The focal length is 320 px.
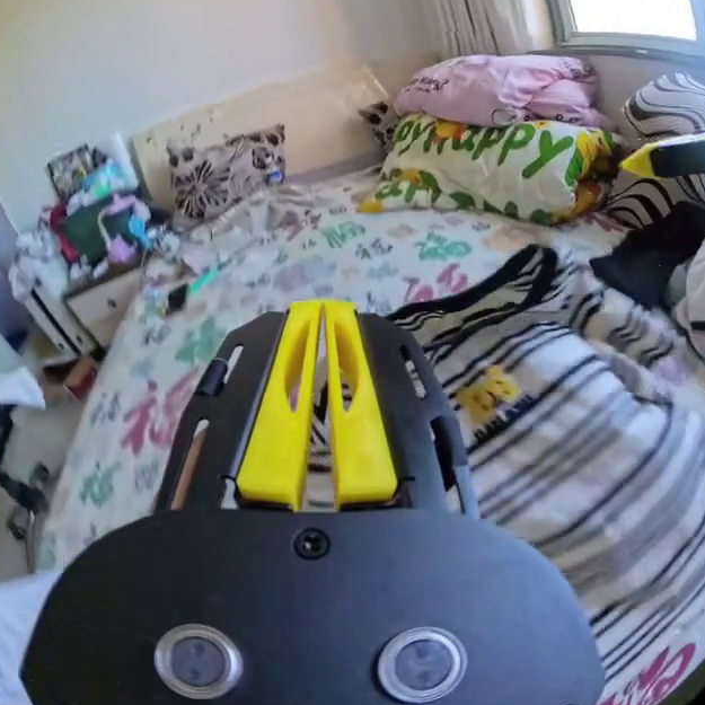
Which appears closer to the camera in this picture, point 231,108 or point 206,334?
point 206,334

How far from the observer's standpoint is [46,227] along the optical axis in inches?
46.35

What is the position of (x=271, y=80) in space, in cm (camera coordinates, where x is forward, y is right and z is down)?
(144.5, -48.5, -168.2)

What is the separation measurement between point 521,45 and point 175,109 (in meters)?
2.07

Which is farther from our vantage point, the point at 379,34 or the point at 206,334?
the point at 379,34

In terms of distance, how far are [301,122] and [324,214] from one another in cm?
88.7

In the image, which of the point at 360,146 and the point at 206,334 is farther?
the point at 360,146

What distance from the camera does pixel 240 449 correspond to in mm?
71

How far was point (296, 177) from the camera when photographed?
174.4 centimetres

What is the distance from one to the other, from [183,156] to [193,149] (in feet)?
0.34

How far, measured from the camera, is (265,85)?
145.2 cm

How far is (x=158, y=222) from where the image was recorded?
1.51 metres

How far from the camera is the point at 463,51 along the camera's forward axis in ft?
3.85

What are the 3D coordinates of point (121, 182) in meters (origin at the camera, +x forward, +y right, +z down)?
(1.342, -1.356, -0.948)

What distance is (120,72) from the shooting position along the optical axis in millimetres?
1061

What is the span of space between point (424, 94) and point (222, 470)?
1644mm

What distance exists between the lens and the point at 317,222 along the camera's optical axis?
1268mm

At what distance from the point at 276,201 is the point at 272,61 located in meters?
1.08

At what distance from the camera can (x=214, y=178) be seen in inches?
55.66

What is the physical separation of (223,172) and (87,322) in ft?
3.85

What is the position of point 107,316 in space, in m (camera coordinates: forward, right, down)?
(1.423, -1.358, -0.148)
